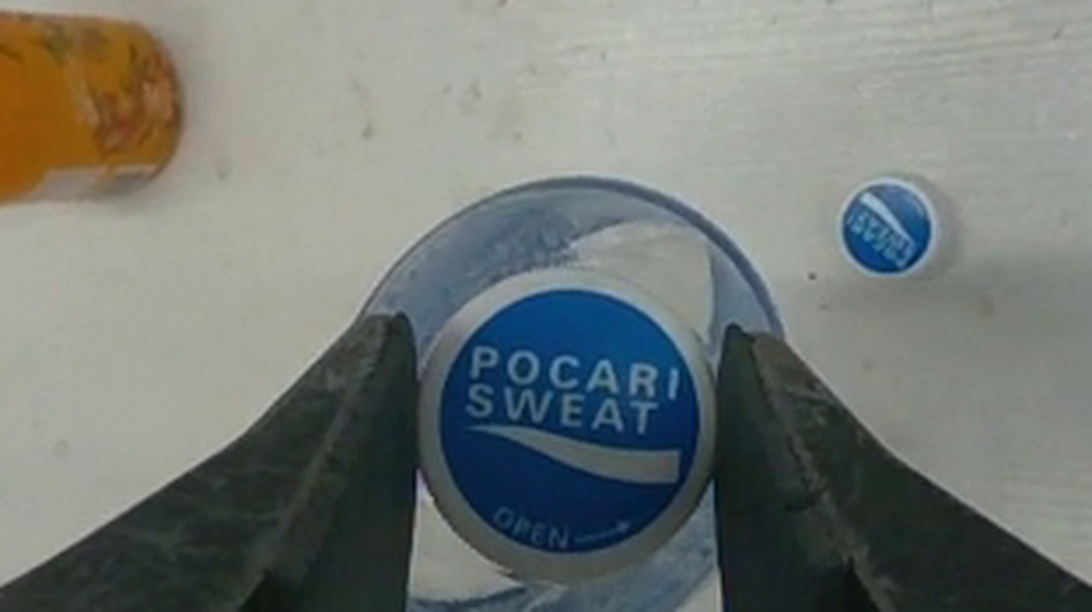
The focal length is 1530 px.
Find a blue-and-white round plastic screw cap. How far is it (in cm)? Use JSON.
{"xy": [568, 407], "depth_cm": 14.5}
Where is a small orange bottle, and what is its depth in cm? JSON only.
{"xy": [1, 110], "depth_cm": 46.1}
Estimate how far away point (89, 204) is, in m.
0.548
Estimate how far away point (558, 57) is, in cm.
47.0
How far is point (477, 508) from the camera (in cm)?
14.5
